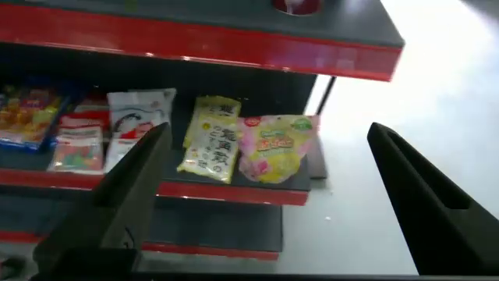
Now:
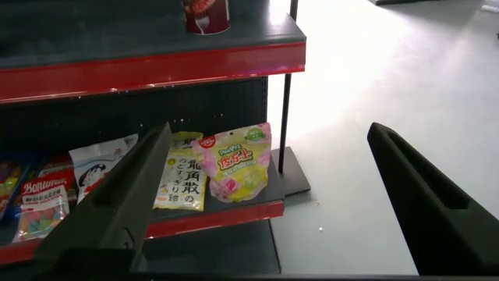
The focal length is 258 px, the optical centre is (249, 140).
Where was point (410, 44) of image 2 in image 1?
[473, 47]
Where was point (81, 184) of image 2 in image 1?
[116, 130]
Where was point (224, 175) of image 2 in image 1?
[260, 156]
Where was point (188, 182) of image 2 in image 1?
[219, 151]
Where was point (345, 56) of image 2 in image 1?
hidden
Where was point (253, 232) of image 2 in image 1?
[263, 207]
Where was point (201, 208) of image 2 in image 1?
[227, 181]
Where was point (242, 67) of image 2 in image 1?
[326, 64]
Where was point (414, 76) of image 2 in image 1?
[466, 85]
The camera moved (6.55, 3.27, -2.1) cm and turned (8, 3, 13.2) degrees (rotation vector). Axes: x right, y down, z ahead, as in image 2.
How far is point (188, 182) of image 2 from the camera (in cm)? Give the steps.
In image 1: (219, 151)
Lens distortion: small
Corrected for the turn = (219, 151) rotated by (-8, -3, -13.2) degrees = (212, 196)
Disparity in x = 212 - 188 = 24 px
Pixels from centre = 212 - 249 = -37 px
Depth = (focal length × move right - pixels from centre × move ahead) / disparity = (258 × 6.55 - (-37) × (-2.1)) / 24 = (1689.9 - 77.7) / 24 = 1612.2 / 24 = 67.2 cm
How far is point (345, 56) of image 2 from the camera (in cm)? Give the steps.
In image 1: hidden, so can't triangulate
Estimated depth ≈ 201.3 cm
